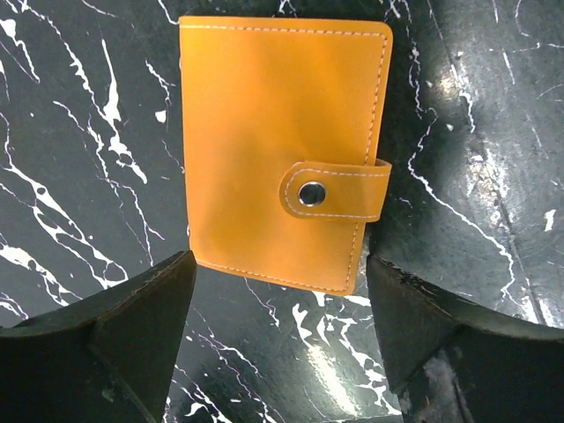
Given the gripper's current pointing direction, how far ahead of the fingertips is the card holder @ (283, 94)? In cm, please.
Approx. 3 centimetres
